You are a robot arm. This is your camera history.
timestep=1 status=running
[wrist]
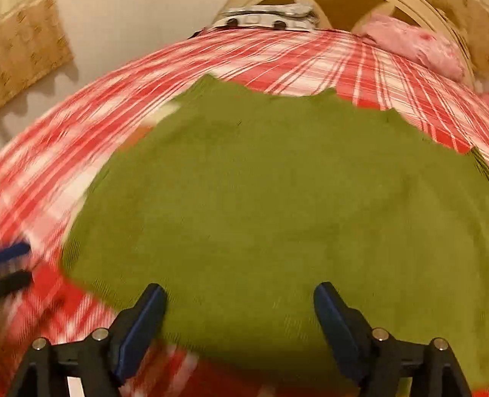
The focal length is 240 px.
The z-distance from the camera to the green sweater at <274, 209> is 14 centimetres.
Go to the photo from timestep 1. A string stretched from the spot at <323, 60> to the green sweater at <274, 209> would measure 51 centimetres.
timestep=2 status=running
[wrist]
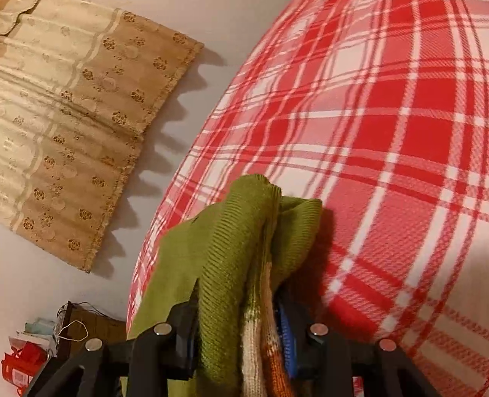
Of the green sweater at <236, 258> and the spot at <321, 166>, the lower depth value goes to the green sweater at <236, 258>.
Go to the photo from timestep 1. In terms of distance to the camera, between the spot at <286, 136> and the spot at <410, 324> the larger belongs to the spot at <286, 136>.
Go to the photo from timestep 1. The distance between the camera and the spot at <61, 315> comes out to 11 centimetres.
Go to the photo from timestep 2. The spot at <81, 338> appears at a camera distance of 97 centimetres.
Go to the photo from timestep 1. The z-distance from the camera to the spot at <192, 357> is 9 centimetres.
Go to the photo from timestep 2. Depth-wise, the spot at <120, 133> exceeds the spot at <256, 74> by 68 centimetres.
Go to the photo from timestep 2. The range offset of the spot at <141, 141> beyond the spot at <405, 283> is 102 centimetres.
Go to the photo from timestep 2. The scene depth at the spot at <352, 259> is 11 centimetres.
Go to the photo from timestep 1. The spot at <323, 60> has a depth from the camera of 47 centimetres.
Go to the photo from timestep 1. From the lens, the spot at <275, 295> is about 11 centimetres away.
